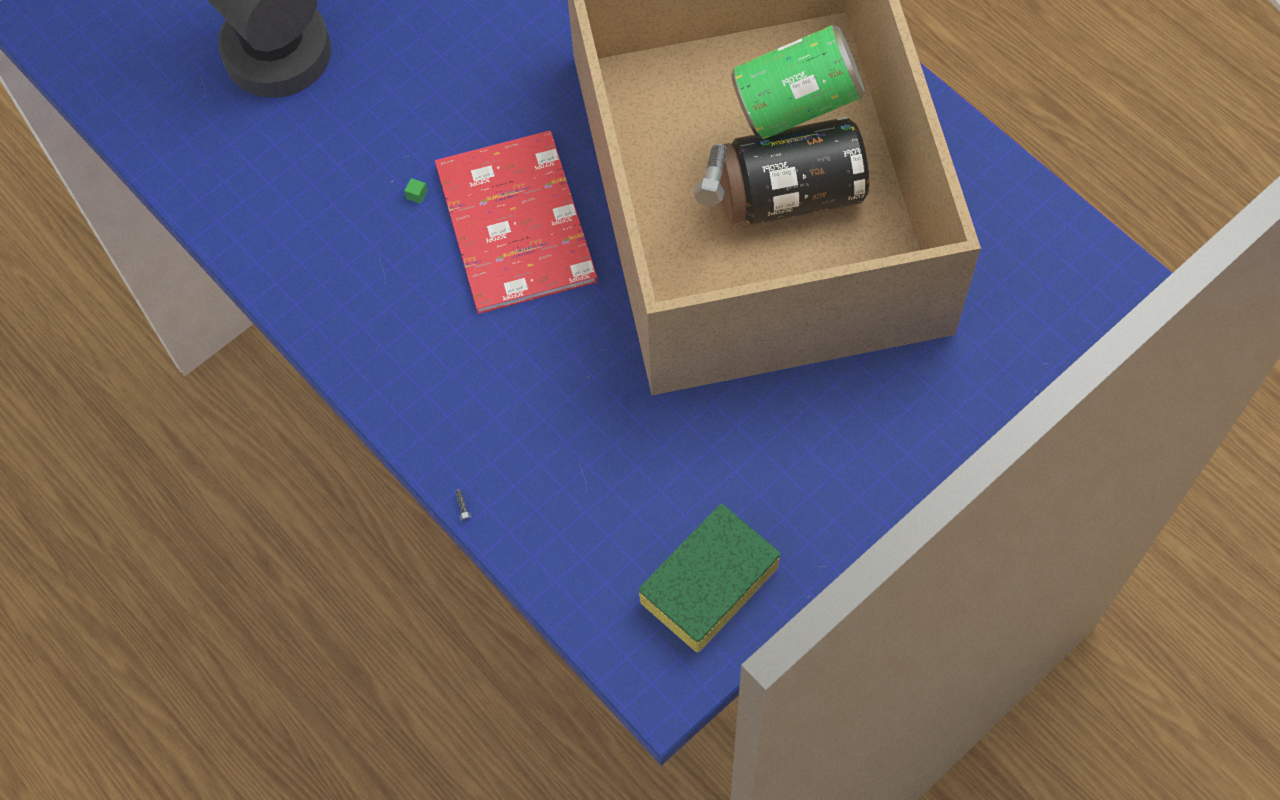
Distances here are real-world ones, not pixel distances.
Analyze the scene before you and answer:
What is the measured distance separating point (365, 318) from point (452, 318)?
86 mm

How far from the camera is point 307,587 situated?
101.19 inches

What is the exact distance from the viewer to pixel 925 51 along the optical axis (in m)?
2.926

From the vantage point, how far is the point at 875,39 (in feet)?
5.792

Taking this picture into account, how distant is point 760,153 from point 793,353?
0.645 ft

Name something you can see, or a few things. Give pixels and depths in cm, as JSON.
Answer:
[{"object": "bolt", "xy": [712, 178], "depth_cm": 167.6}]

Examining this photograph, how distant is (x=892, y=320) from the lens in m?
1.662

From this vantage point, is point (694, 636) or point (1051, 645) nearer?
point (694, 636)

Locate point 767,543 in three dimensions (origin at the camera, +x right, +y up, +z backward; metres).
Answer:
(0.115, -0.129, -1.597)

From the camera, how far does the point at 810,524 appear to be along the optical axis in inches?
64.71

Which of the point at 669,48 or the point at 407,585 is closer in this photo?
the point at 669,48

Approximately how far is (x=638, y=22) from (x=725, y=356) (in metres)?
0.391

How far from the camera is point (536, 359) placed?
1.722m

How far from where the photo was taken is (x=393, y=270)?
69.59 inches

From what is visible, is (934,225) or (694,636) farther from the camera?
(934,225)

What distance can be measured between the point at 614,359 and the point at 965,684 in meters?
0.481

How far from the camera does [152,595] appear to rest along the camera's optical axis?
2.572 meters

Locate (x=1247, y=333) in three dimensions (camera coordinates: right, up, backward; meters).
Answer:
(0.483, 0.053, -1.414)
